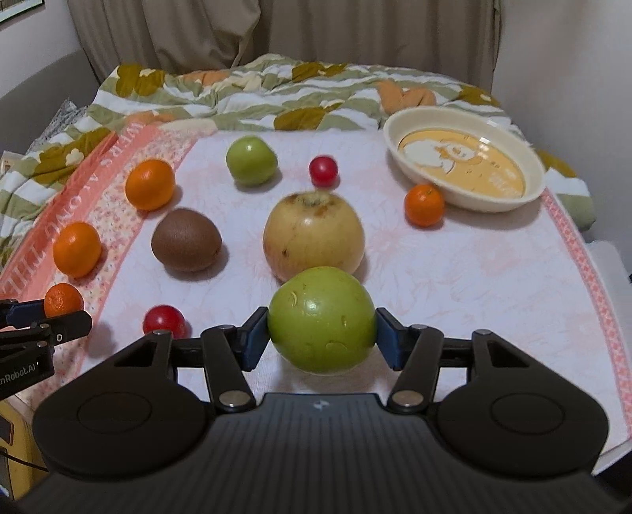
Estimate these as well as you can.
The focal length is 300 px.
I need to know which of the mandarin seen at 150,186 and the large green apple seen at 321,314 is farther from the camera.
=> mandarin
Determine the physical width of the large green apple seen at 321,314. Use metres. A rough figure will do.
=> 0.05
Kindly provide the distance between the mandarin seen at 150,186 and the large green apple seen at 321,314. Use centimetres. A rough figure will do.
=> 24
